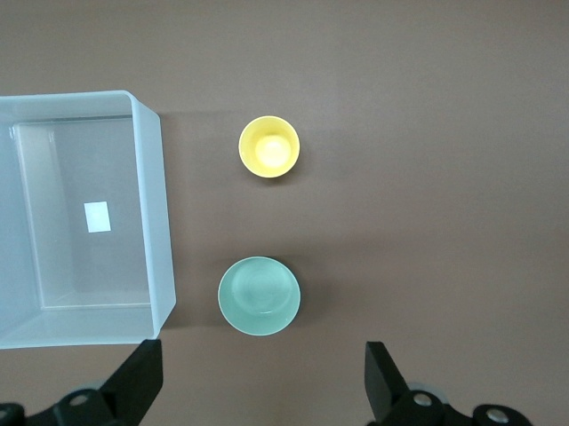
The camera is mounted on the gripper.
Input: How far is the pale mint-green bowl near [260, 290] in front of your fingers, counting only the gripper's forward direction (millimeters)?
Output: Still 374 mm.
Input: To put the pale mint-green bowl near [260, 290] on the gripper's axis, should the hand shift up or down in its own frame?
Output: You'd move down.
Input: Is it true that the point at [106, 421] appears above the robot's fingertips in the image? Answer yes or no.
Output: No.
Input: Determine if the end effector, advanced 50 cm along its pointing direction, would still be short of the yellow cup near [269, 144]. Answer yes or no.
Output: no
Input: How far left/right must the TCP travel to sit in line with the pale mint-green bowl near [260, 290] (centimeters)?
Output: Approximately 3.3 cm to the left.
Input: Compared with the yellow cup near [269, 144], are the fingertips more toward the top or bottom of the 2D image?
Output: The fingertips are closer to the bottom edge than the yellow cup near [269, 144].
